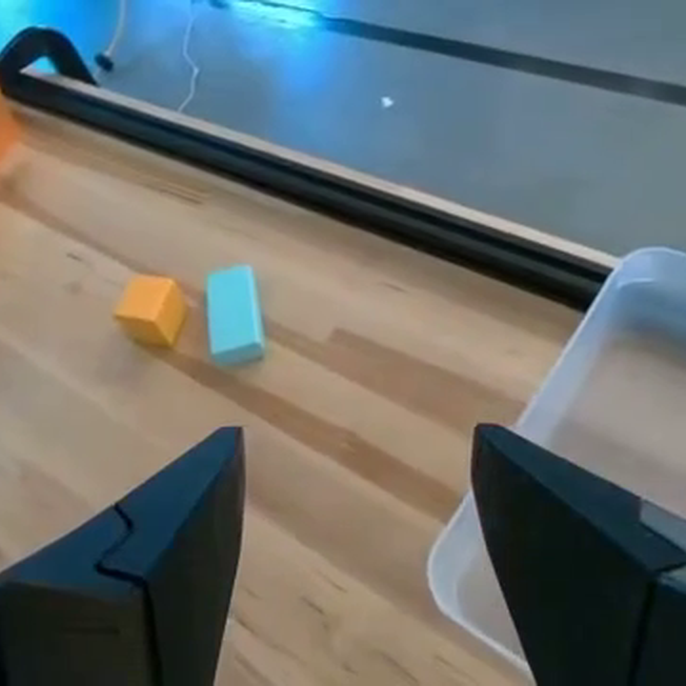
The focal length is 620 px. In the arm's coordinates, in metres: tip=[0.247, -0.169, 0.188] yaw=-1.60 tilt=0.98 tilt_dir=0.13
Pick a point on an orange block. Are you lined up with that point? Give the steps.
Orange block: at (149, 313)
Where the gripper would land, going straight down: (432, 641)
Offset right in the picture ≈ -0.143 m
Offset up in the picture ≈ 0.175 m
Picture right, in the arm's axes = (cos(yaw), sin(yaw)) = (cos(-1.60), sin(-1.60)) = (-0.029, -1.000)
Picture up, in the arm's axes = (-sin(yaw), cos(yaw)) = (1.000, -0.029)
Move = offset right × picture right + offset up × picture up = -0.143 × (-0.029, -1.000) + 0.175 × (1.000, -0.029) = (0.179, 0.138) m
Goal = tip + move = (0.247, -0.169) + (0.179, 0.138) = (0.426, -0.031) m
Distance to move = √(0.179² + 0.138²) = 0.226 m
Lined up (within 0.02 m)? 0.226 ≥ 0.02, so no
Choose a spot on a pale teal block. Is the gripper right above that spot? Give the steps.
Pale teal block: at (233, 311)
Where the gripper would land, going straight down: (432, 641)
Offset right in the picture ≈ -0.096 m
Offset up in the picture ≈ 0.180 m
Picture right, in the arm's axes = (cos(yaw), sin(yaw)) = (cos(-1.60), sin(-1.60)) = (-0.029, -1.000)
Picture up, in the arm's axes = (-sin(yaw), cos(yaw)) = (1.000, -0.029)
Move = offset right × picture right + offset up × picture up = -0.096 × (-0.029, -1.000) + 0.180 × (1.000, -0.029) = (0.183, 0.091) m
Goal = tip + move = (0.247, -0.169) + (0.183, 0.091) = (0.430, -0.078) m
Distance to move = √(0.183² + 0.091²) = 0.204 m
Lined up (within 0.02 m)? 0.204 ≥ 0.02, so no
